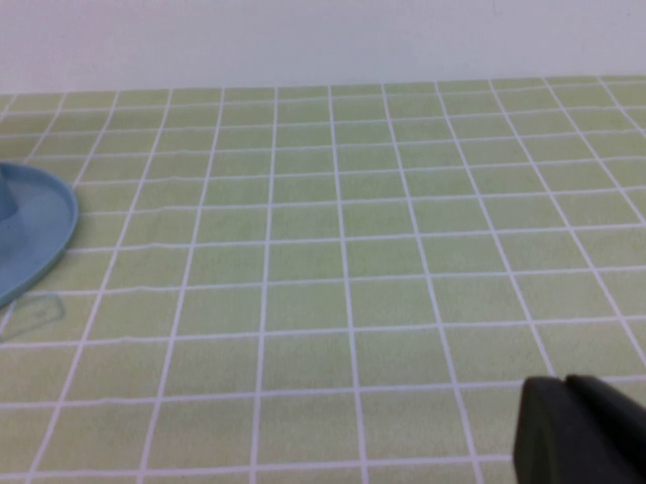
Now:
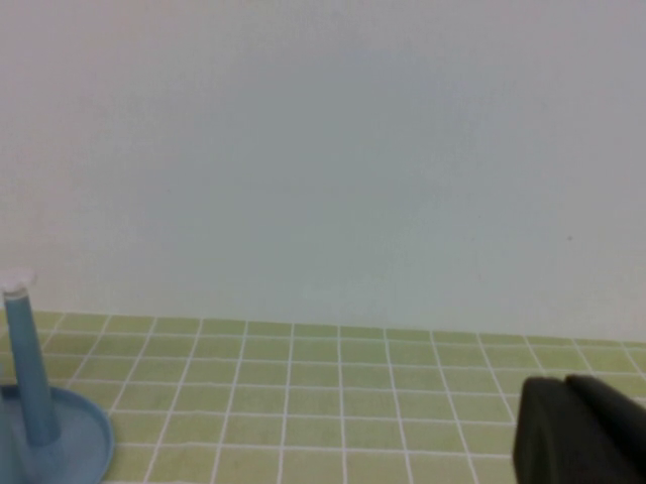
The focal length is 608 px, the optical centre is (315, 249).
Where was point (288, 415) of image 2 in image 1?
[275, 176]
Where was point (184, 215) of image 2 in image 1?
out of view
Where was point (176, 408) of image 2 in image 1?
[148, 177]
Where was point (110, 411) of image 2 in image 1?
[74, 184]
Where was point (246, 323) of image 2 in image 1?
[223, 91]
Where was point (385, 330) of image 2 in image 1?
[383, 86]
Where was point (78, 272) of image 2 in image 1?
[18, 42]
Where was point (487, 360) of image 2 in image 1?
[501, 106]
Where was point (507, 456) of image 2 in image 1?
[524, 195]
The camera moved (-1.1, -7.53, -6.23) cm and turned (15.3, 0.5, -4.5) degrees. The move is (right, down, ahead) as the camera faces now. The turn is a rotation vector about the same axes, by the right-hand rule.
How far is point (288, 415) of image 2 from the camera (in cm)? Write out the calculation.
Match in image 1: (275, 176)
Lens distortion: small
Without the rotation = (275, 176) rotated by (-15.3, -0.5, 4.5) degrees = (269, 336)
Parallax in y = 336 - 415 = -79 px
Pixels from centre = 336 - 249 = 87 px
Depth = (focal length * move down - pixels from centre * move ahead) / parallax = (608 * (-7.53) - 87 * (-6.23)) / (-79) = (-4578.24 - (-542.01)) / (-79) = -4036.23 / (-79) = 51.1 cm
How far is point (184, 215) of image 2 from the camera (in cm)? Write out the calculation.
Match in image 1: out of view, so can't triangulate
Depth by eye ≈ 57.9 cm
